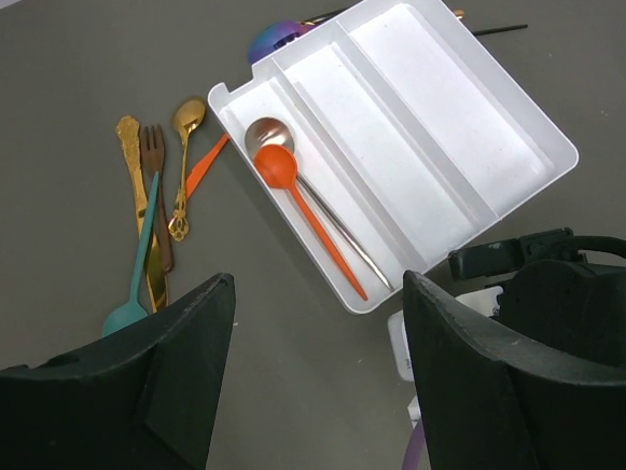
Relative to the camera, the point at (0, 134) sits at a depth of 0.456 m.
Of the point at (70, 113) and the point at (238, 386), the camera is closer to the point at (238, 386).
The distance between the lens and the point at (150, 221) is 0.416 m.
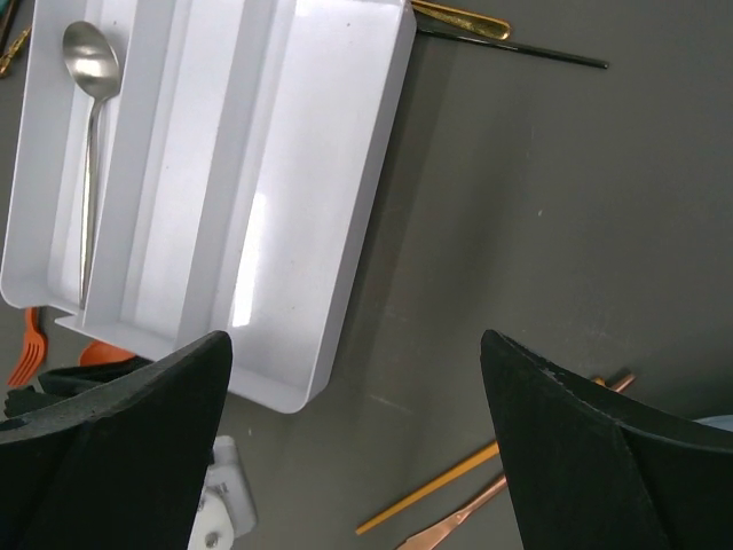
Relative to the camera, the point at (277, 24) sits at a depth of 0.301 m.
Of the point at (592, 250) and the point at (245, 324), the camera is closer to the point at (592, 250).
The distance between the lens and the point at (94, 217) is 0.353 m.
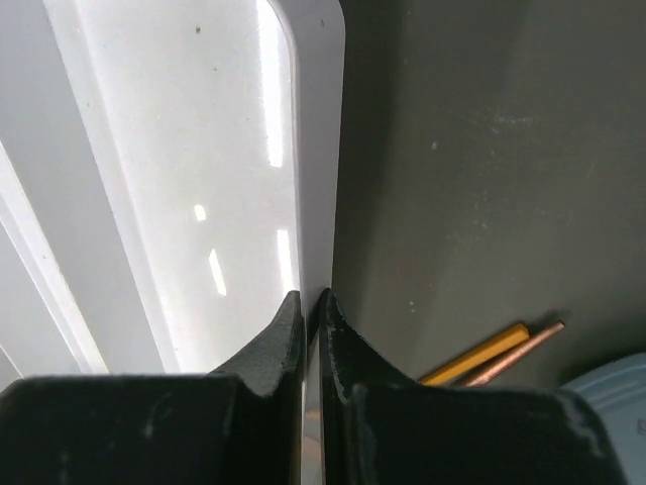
Relative to the camera, the point at (212, 69) sits at a depth of 0.164 m.
Of the point at (402, 86) and the point at (474, 340), the camera is closer to the point at (402, 86).
The distance between the lens and the point at (24, 261) is 0.243 m.
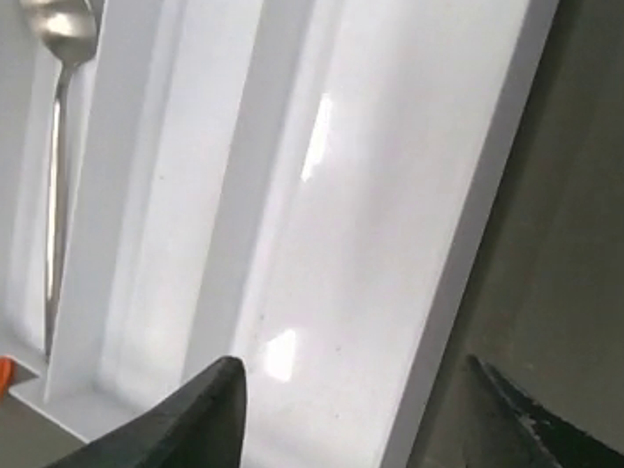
Relative to the camera, the point at (370, 102) sits at a depth of 0.287 m.
Of the point at (60, 359) and the point at (545, 451), the camera is closer to the point at (545, 451).
The distance between the lens and the point at (37, 238) is 0.400 m.
